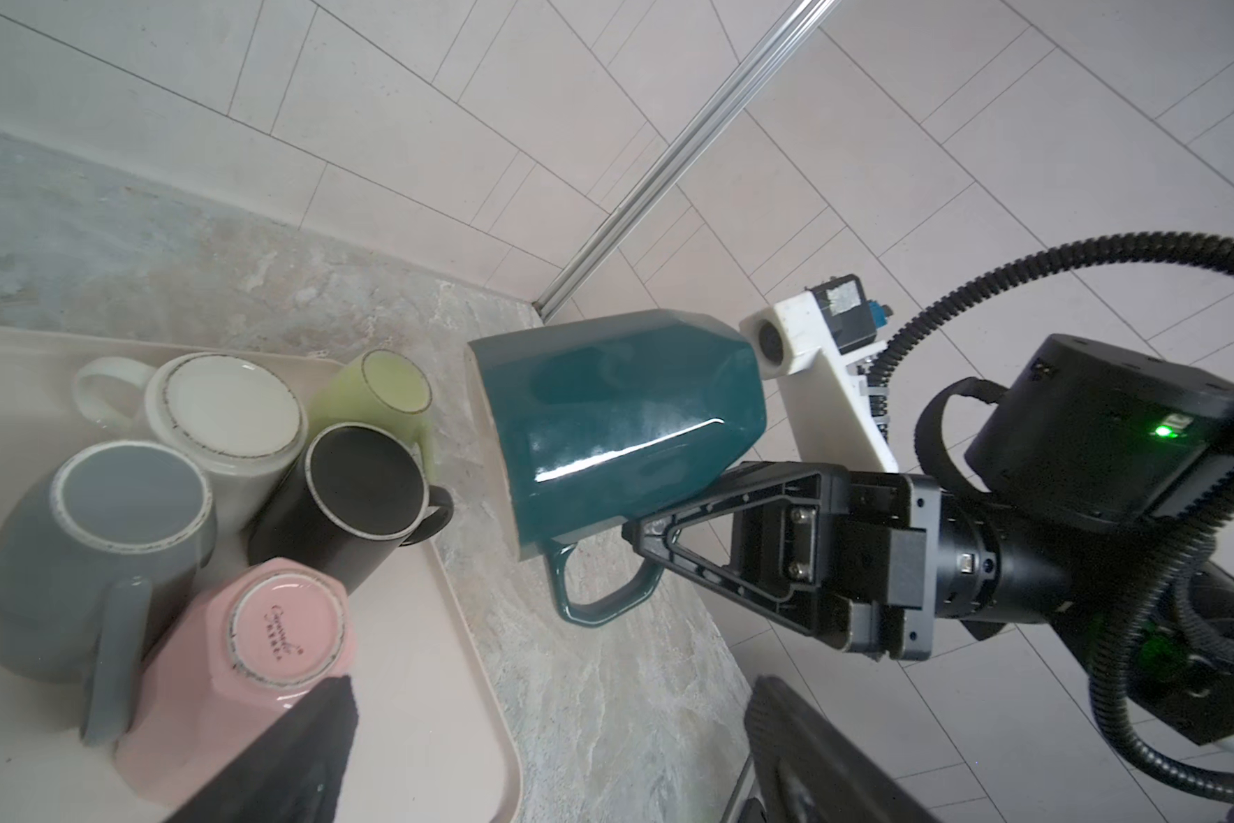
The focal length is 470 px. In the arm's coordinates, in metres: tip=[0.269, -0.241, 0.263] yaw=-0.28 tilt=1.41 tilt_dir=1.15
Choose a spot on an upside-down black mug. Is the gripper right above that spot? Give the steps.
Upside-down black mug: at (352, 492)
Going straight down, the gripper lands: below the picture
Error right in the picture ≈ -0.021 m
Error up in the picture ≈ 0.154 m
Picture right, in the arm's axes = (cos(yaw), sin(yaw)) = (cos(-0.28), sin(-0.28)) = (0.961, -0.276)
Picture up, in the arm's axes = (-sin(yaw), cos(yaw)) = (0.276, 0.961)
Move = error right × picture right + error up × picture up = -0.021 × (0.961, -0.276) + 0.154 × (0.276, 0.961) = (0.022, 0.154) m
Target = tip + move = (0.269, -0.241) + (0.022, 0.154) = (0.291, -0.087) m
Length of the move = √(0.022² + 0.154²) = 0.156 m
Lined up (within 0.02 m)? 0.156 ≥ 0.02, so no
